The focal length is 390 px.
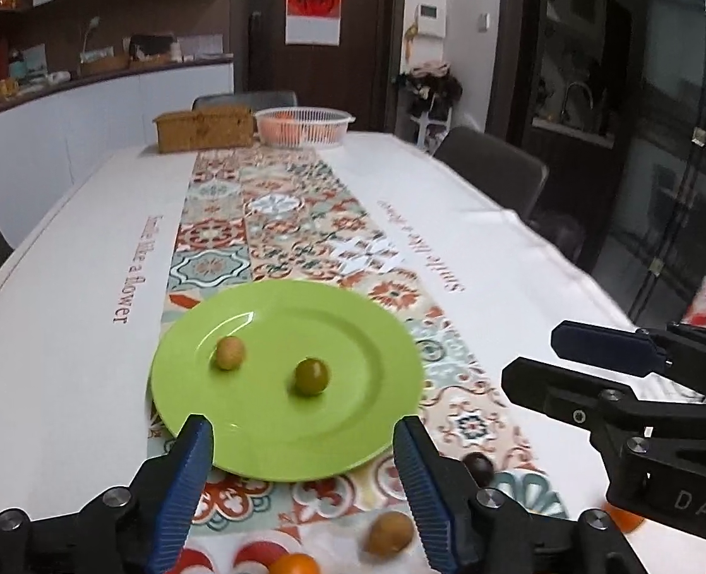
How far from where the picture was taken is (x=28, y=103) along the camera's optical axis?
1.04 m

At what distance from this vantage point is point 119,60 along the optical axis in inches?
57.77

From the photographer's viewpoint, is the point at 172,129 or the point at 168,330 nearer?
the point at 168,330

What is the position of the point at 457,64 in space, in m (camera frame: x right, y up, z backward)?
(0.650, 1.319, -1.974)

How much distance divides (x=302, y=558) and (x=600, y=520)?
0.543ft

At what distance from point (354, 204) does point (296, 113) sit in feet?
1.99

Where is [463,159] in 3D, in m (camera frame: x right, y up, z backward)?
(0.272, 0.309, -0.880)

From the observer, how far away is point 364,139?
110.7 cm

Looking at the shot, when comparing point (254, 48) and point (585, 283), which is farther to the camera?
point (254, 48)

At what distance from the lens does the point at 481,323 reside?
1.329 feet

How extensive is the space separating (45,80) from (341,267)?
204.4 cm

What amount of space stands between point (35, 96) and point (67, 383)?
166.2cm

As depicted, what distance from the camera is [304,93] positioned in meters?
2.19

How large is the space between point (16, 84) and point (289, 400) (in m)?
2.26

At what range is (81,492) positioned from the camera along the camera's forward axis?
19.2 centimetres

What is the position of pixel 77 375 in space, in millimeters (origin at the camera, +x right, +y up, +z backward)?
(-246, -76, -279)

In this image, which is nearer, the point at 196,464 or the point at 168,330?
the point at 196,464

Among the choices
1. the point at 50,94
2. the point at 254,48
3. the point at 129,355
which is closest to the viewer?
the point at 129,355

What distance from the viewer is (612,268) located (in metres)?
1.33

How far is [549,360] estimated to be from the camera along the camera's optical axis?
367 mm

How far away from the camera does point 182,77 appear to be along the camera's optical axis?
5.073ft

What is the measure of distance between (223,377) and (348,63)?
2.38 metres

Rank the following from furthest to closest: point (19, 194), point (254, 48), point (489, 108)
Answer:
point (254, 48) → point (489, 108) → point (19, 194)
